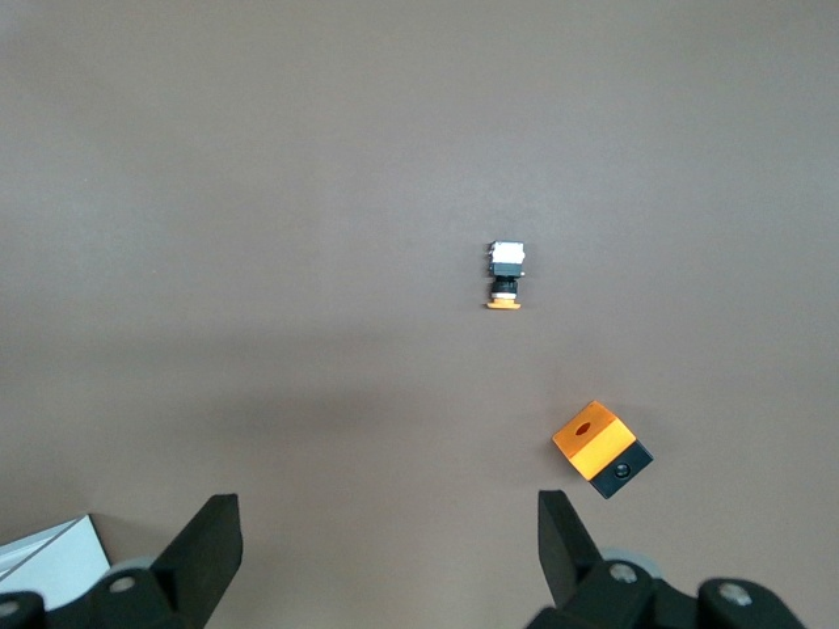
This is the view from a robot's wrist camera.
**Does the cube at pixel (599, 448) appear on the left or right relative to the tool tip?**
right

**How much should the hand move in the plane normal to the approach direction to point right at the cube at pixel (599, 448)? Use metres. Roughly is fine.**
right 0.21 metres / down 0.13 metres

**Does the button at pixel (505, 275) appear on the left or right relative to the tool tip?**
right

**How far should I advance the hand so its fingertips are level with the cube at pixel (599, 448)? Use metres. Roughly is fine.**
0.38 metres

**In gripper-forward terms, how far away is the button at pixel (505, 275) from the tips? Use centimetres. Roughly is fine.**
43 centimetres

